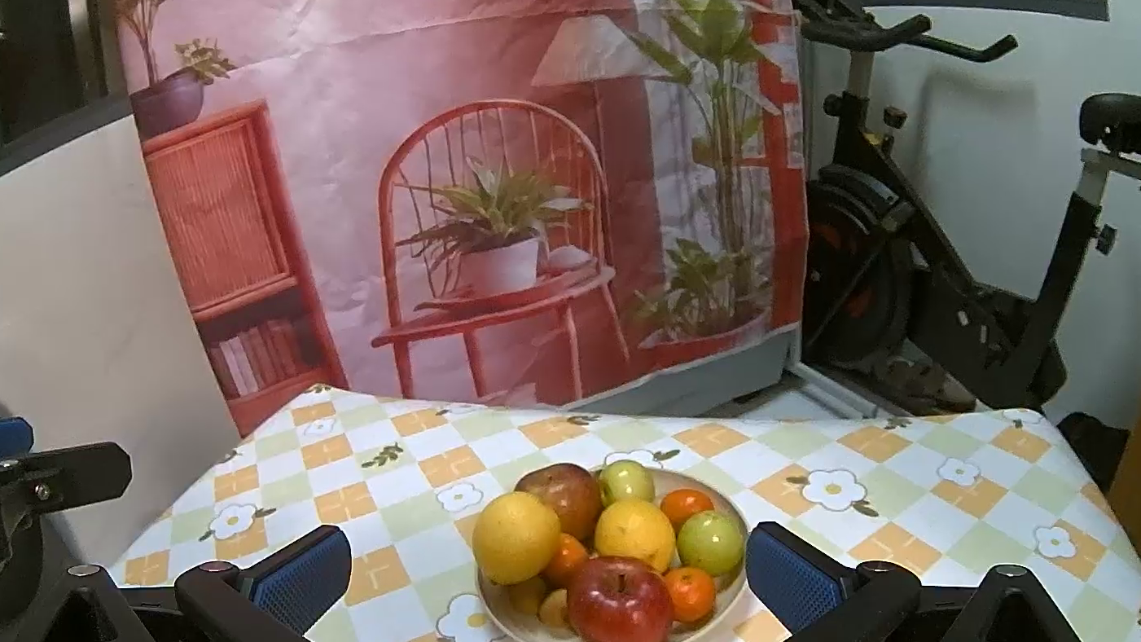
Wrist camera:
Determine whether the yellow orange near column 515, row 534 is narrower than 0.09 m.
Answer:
yes
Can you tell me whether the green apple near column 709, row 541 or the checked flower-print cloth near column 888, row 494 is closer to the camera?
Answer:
That's the green apple.
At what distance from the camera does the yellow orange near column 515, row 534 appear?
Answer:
37.4 cm, roughly.
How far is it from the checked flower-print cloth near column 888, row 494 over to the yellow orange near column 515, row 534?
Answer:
Estimated: 31.0 cm.
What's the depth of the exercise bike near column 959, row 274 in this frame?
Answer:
Around 92.3 cm.
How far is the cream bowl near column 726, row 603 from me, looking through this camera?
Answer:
About 36.0 cm from the camera.
